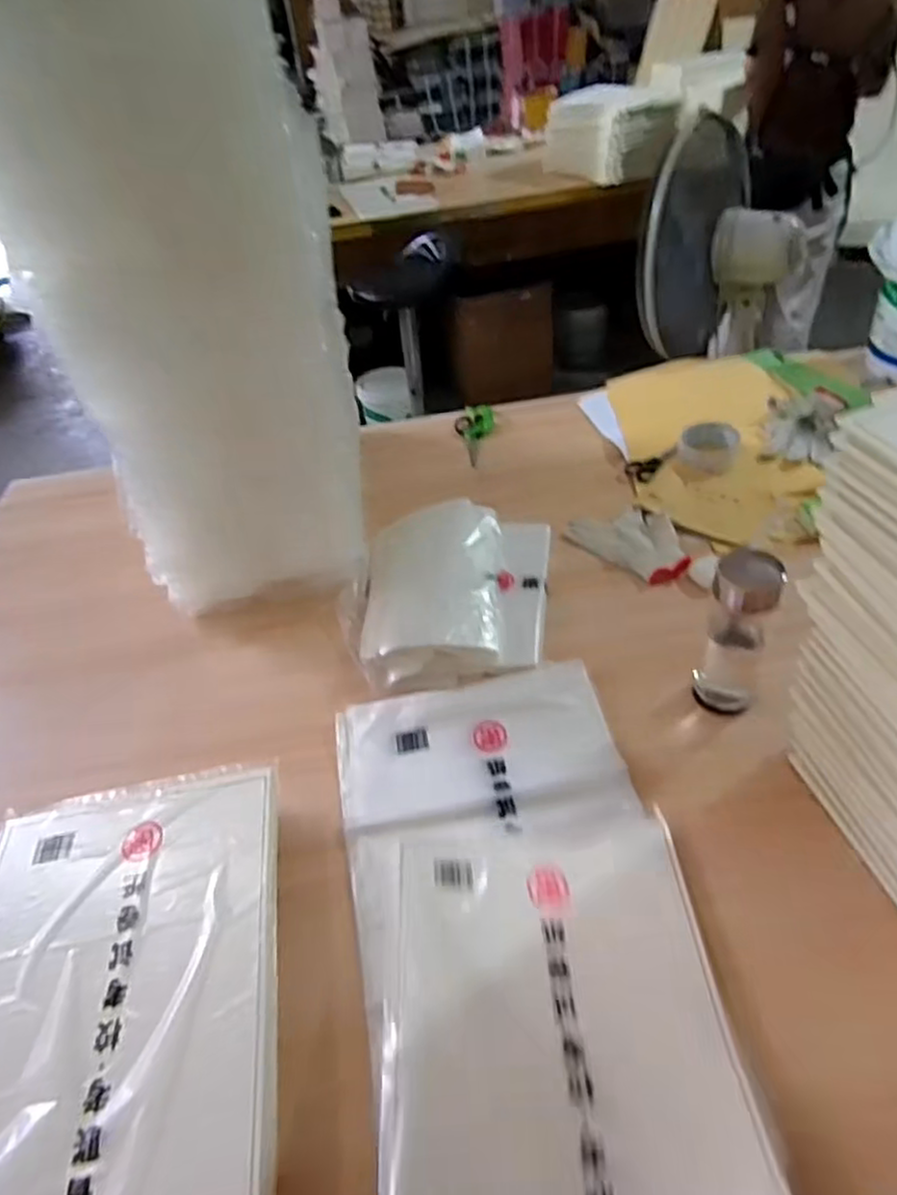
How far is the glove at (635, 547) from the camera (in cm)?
98.7
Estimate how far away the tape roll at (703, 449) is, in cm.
107.3
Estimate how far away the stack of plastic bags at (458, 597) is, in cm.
93.7
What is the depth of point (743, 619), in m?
0.697
